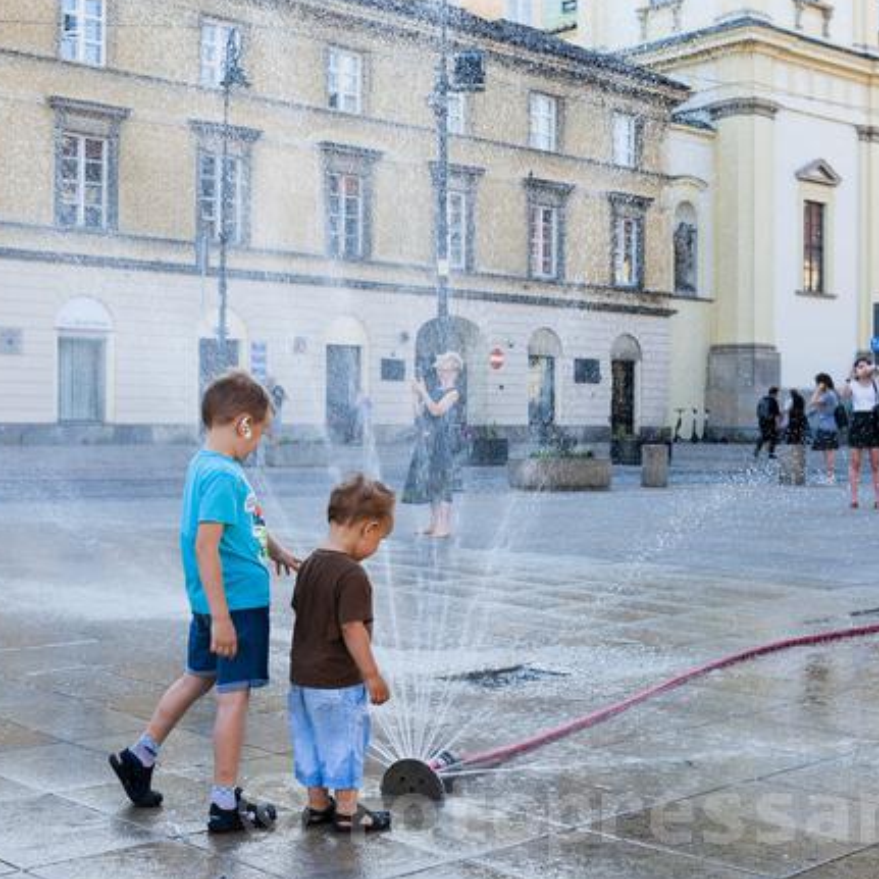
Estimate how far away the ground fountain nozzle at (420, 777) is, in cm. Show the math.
Opposite edges: (383, 773), (456, 778)
Actual size ≈ 24.0 cm
Size in pixels = √((456 - 383)² + (778 - 773)²) = 73 px
Focal length ≈ 1460 px
Depth = focal length × actual size / size in pixels = 1460 × 24.0 / 73 = 480.0 cm
